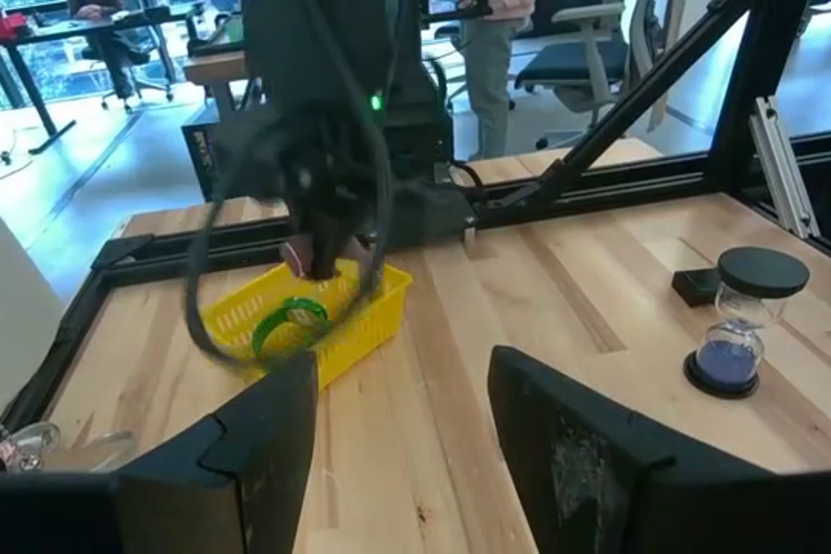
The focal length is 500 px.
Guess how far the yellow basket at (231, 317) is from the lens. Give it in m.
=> ~0.434 m
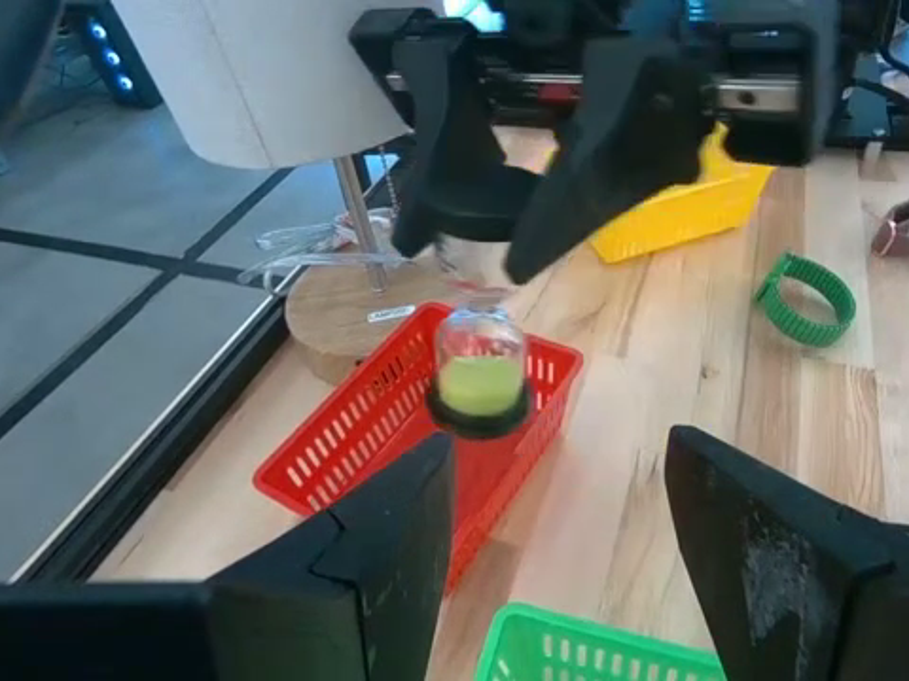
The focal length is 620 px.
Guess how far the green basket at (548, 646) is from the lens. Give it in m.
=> ~0.243 m
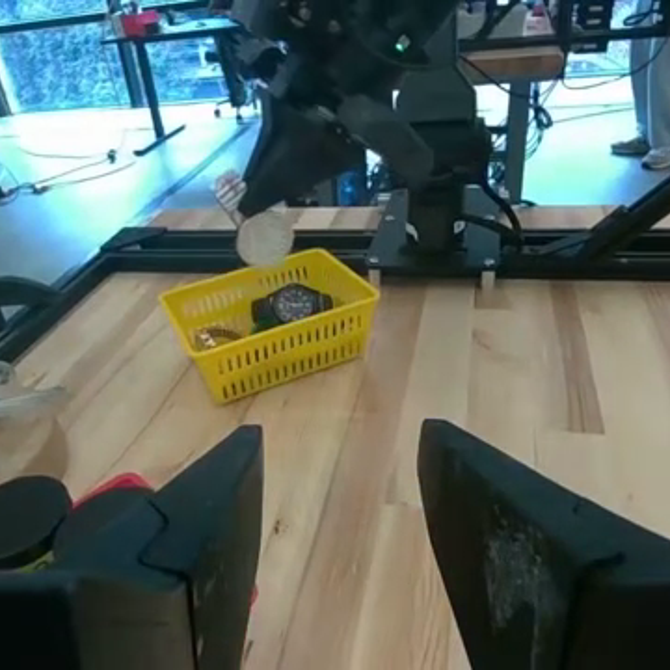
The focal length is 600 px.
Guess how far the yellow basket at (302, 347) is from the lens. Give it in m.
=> ~0.455 m
